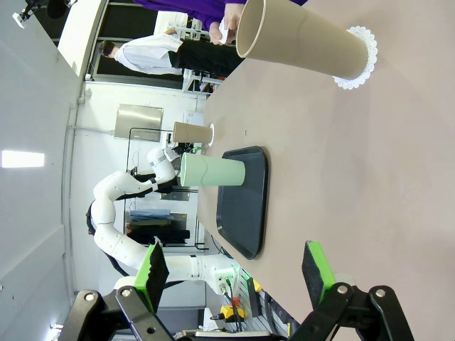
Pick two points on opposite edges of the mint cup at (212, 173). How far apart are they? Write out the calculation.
Real size ≈ 7.0 cm
Endpoints: (212, 158), (212, 185)
Size in the image = 185 - 158 = 27 px
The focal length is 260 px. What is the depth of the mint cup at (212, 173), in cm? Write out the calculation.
Depth = focal length · real size / size in the image = 260 · 7.0 / 27 = 67.4 cm
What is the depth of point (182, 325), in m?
4.366
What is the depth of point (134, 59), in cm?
220.7
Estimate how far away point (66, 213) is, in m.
3.502
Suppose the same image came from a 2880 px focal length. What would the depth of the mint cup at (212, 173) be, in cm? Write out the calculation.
Depth = focal length · real size / size in the image = 2880 · 7.0 / 27 = 746.7 cm
